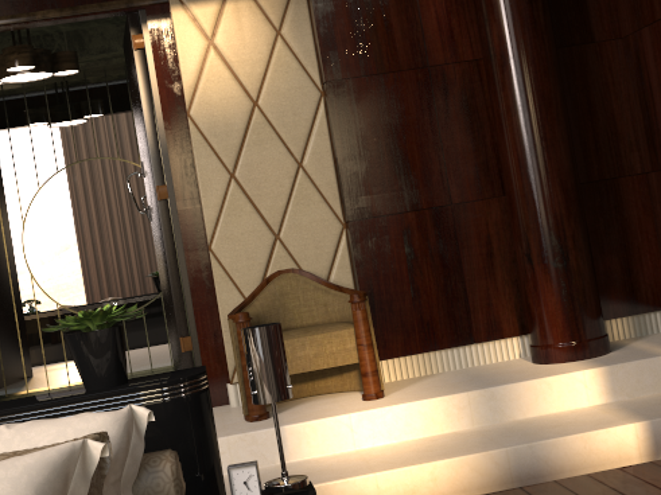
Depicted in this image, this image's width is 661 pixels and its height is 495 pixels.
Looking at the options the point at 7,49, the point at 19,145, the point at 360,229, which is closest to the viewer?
the point at 360,229

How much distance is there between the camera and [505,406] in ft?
14.9

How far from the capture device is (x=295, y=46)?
5182 millimetres

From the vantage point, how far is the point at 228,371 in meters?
5.18

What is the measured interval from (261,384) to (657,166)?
287 centimetres

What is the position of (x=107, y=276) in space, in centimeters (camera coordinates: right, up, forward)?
(-130, -17, 697)

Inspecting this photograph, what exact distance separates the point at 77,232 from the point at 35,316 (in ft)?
1.78

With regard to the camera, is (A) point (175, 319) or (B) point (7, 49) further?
(B) point (7, 49)

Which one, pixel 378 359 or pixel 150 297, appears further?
pixel 150 297

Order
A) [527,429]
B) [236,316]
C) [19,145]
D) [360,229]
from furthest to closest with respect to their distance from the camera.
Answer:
[19,145]
[360,229]
[236,316]
[527,429]

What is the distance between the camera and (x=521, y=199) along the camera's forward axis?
16.0 ft

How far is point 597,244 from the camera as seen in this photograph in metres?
5.25

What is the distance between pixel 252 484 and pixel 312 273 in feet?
8.23

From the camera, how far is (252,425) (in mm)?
4550

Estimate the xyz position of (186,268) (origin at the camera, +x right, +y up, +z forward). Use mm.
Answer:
(-635, -91, 5270)

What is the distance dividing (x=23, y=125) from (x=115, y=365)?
168 inches

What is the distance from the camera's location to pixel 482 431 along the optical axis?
174 inches

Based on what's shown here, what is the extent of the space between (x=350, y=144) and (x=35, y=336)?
2.72m

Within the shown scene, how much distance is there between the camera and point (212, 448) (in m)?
2.97

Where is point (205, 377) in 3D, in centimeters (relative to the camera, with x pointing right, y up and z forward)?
(-31, -32, 300)

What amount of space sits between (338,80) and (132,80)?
110cm

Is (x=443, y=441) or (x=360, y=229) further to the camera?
(x=360, y=229)

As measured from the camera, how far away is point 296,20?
518 cm
